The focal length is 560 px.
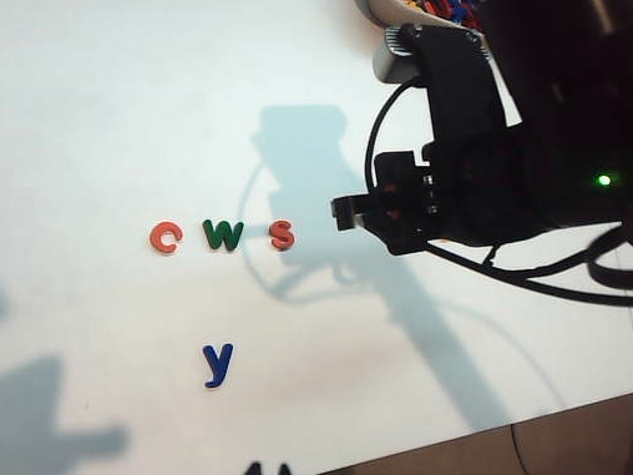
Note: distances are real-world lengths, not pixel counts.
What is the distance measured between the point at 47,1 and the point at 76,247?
19.6 cm

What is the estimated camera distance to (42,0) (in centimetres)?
44.9

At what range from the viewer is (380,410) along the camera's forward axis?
0.483 meters

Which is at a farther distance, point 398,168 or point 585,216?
point 398,168

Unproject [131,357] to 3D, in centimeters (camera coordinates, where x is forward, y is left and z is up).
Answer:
(41.3, 13.5, -8.7)

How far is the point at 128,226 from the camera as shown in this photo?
0.434m

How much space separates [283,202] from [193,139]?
3.58 inches

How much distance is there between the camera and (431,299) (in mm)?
532

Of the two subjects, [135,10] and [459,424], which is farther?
[459,424]

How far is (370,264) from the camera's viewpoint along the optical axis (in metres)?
0.514

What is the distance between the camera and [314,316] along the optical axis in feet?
1.571

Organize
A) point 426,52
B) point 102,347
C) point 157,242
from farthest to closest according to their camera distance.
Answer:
1. point 157,242
2. point 102,347
3. point 426,52

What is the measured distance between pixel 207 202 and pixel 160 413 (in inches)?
6.60

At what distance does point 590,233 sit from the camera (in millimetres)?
640

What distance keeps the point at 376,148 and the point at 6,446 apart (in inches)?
15.17

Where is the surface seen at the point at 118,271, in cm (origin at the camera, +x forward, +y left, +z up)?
(42.3, 14.7, -2.5)

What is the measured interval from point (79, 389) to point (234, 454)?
4.84 inches

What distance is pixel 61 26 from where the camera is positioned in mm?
450

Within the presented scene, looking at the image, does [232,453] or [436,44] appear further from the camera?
[232,453]

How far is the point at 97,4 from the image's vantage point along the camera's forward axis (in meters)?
0.466

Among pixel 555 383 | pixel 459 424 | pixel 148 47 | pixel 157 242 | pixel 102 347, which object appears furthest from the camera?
pixel 555 383

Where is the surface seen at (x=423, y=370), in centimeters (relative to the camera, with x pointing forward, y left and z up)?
(51.0, -9.7, -12.1)

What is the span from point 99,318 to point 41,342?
1.55 inches
